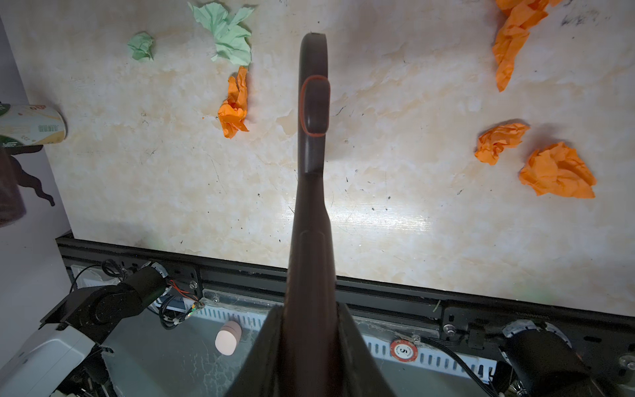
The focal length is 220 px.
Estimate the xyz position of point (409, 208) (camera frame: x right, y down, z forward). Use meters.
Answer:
(0.133, 0.025, 0.290)

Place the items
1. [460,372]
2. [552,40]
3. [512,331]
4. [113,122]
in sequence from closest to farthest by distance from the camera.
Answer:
[552,40] < [512,331] < [460,372] < [113,122]

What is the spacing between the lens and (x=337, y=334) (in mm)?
74

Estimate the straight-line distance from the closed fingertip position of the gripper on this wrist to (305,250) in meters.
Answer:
0.026

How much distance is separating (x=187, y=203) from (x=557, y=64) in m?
0.509

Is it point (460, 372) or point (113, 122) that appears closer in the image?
point (460, 372)

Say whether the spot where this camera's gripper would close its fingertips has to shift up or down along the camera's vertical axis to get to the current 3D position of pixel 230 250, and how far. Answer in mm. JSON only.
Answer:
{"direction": "down", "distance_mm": 51}

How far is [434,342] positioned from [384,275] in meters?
0.113

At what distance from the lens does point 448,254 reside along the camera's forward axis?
291 mm

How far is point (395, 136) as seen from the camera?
273 millimetres

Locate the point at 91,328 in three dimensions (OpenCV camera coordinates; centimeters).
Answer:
(-30.9, 18.8, 31.7)

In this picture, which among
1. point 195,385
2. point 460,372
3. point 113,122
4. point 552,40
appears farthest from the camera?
point 195,385

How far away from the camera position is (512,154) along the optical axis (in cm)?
24.5

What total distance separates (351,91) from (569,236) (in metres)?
0.290

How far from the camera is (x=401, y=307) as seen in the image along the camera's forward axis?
325 mm

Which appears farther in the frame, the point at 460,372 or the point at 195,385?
the point at 195,385

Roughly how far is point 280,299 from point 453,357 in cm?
26.6

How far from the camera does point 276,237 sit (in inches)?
14.08

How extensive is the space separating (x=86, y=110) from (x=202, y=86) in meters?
0.259

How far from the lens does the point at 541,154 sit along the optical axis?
0.213m

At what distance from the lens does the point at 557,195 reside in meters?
0.243

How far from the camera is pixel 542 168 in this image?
219 millimetres

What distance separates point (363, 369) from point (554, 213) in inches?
12.67

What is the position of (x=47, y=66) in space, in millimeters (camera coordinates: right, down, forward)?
(-473, -208, 402)

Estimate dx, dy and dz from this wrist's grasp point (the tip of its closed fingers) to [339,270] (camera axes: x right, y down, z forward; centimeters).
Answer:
(4.9, 6.8, 24.7)

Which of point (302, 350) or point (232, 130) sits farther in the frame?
point (232, 130)

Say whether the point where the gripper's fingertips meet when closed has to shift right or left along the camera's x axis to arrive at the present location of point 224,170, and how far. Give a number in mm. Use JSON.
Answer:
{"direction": "left", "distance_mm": 133}
